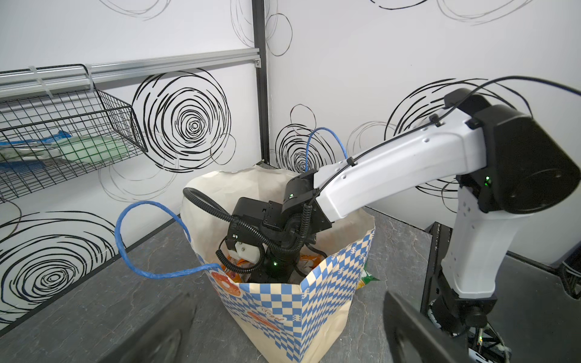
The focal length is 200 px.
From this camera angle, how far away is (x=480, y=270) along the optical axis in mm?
308

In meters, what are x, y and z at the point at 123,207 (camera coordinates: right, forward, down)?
(-0.473, 0.580, 0.062)

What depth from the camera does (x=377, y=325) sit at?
1.445 feet

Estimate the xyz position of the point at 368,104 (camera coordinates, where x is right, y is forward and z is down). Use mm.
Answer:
(251, 633, -234)

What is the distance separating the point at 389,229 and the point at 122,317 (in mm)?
737

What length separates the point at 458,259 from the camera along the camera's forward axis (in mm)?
322

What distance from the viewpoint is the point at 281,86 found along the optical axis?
79.5 centimetres

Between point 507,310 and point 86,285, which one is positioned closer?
point 507,310

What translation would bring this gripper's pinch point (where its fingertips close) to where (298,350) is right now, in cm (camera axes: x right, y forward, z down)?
(1.6, 20.7, 18.0)

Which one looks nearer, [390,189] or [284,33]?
[390,189]

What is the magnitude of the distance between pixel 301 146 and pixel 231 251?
1.906 ft

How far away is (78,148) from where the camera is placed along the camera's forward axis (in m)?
0.328

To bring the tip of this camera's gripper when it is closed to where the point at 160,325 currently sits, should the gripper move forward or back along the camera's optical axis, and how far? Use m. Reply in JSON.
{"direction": "back", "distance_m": 0.022}

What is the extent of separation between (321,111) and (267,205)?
520 millimetres

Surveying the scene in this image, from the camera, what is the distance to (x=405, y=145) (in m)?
0.228

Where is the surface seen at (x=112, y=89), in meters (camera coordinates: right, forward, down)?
(-0.413, 0.473, -0.207)

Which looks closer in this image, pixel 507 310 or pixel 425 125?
pixel 425 125

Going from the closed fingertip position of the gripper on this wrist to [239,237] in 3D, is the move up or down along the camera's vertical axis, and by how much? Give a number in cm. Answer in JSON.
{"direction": "down", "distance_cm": 2.6}

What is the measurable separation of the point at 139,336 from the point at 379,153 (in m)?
0.249

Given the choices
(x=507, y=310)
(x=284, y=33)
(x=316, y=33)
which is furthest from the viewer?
(x=284, y=33)

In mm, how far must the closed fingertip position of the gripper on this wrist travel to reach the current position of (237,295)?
202

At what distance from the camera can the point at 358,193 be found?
257 millimetres

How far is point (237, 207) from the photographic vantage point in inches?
12.47

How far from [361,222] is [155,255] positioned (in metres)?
0.562

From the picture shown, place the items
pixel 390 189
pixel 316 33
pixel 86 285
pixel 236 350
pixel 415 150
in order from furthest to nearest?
pixel 316 33 → pixel 86 285 → pixel 236 350 → pixel 390 189 → pixel 415 150

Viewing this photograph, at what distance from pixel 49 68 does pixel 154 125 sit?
219 mm

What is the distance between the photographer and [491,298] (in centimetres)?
33.1
